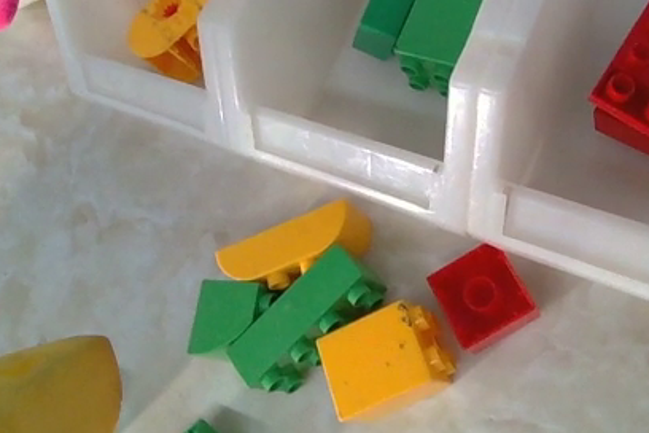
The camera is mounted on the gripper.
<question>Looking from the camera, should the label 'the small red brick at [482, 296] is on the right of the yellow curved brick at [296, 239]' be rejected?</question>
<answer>no</answer>
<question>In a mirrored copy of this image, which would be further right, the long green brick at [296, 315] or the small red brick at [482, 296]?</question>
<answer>the long green brick</answer>
